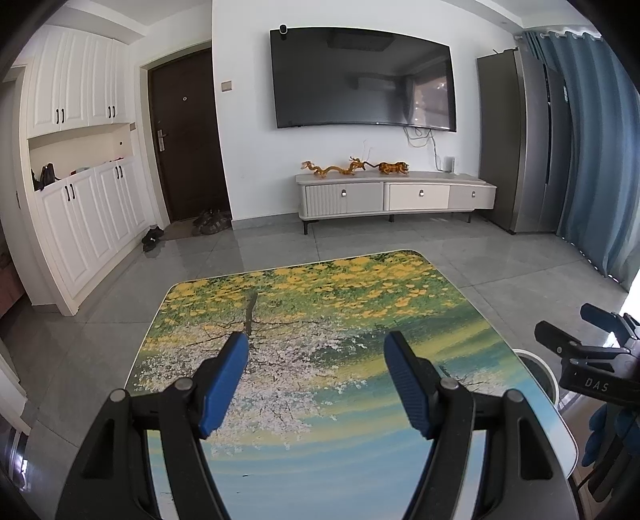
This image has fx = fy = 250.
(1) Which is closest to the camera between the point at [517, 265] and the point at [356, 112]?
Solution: The point at [517, 265]
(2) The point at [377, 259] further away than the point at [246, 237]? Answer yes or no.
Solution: No
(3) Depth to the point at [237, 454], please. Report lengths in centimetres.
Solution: 20cm
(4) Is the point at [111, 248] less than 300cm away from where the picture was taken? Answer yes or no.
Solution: Yes
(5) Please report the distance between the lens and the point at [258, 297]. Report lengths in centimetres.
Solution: 45cm
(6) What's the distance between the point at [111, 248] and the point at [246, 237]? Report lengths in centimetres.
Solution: 130cm
